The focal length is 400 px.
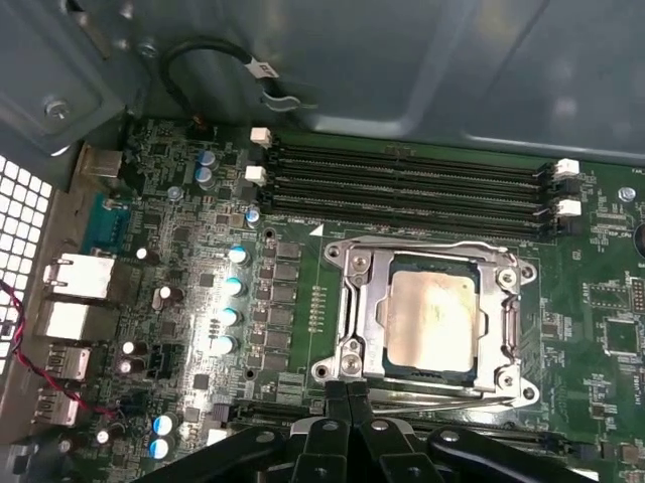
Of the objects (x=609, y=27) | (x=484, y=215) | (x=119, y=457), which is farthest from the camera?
(x=484, y=215)

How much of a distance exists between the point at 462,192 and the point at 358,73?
0.256 ft

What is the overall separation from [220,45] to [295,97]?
0.04m

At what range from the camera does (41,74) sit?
12.4 cm

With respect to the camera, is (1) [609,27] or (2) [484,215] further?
(2) [484,215]

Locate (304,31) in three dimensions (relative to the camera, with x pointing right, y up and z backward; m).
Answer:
(-0.006, 0.080, -0.148)

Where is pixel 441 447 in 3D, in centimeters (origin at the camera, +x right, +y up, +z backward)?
(3.2, -5.3, -10.4)

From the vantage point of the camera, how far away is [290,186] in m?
0.20

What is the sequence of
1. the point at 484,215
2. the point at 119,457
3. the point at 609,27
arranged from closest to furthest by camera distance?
the point at 609,27 → the point at 119,457 → the point at 484,215

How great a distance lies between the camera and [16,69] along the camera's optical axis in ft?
0.39

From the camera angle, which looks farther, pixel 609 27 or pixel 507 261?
pixel 507 261

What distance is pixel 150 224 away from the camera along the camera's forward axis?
195 millimetres

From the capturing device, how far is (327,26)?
0.14 meters

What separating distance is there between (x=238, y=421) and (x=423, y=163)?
148 mm

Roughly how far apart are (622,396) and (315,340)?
14.2 cm

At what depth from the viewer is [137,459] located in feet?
0.56

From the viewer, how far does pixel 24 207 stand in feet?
0.48

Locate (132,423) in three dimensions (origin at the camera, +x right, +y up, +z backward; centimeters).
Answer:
(-8.2, -7.8, -17.4)

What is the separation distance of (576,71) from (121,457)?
0.24 m

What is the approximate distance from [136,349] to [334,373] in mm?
87

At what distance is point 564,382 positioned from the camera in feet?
0.59

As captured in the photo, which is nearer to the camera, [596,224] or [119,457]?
[119,457]

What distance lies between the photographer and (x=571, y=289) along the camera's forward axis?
0.627ft
